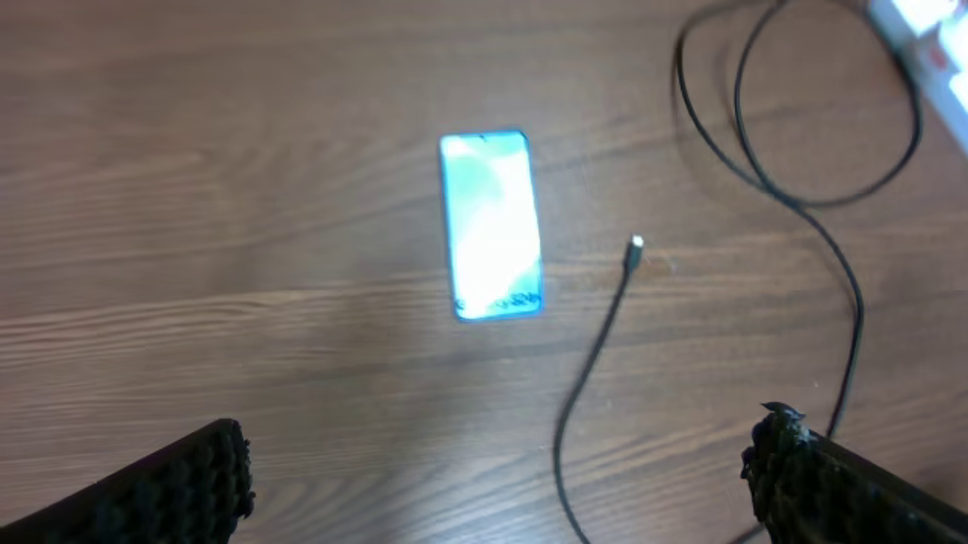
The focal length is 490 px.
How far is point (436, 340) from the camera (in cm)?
41.9
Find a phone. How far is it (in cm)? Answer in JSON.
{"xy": [486, 159], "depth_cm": 42.1}
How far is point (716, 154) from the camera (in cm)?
44.7
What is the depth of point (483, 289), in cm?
42.0
